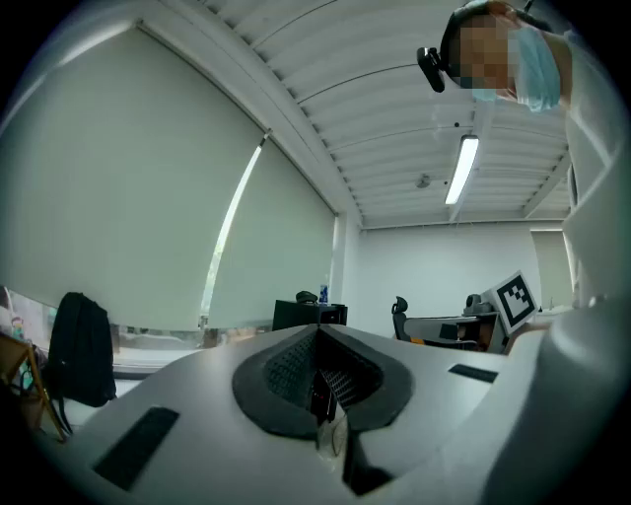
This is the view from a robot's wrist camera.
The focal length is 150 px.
> Which is further off, point (x=263, y=115) or point (x=360, y=269)?
A) point (x=360, y=269)
B) point (x=263, y=115)
A) point (x=360, y=269)
> Between point (x=427, y=200) and point (x=410, y=212), which is further from where the shot was taken?
A) point (x=427, y=200)
B) point (x=410, y=212)
B) point (x=410, y=212)
> Estimate the true distance between point (x=424, y=228) and point (x=254, y=124).
A) 1.0 meters
B) 1.8 meters
C) 3.5 meters
D) 6.7 meters
C) 3.5 meters
> I want to know how far point (x=424, y=228) is from the camera.
A) 2.8 meters
B) 4.9 meters
A) 2.8 meters
> Point (x=254, y=124) — depth?
A) 1.1 meters
B) 0.8 meters
A) 1.1 meters
> Estimate the camera's range to point (x=213, y=266).
A) 0.4 meters
B) 0.9 meters
B) 0.9 meters
> Report the point-to-point distance between point (x=410, y=212) and point (x=263, y=115).
A) 5.7 meters
B) 0.9 meters
C) 3.1 meters
D) 1.7 meters
C) 3.1 meters
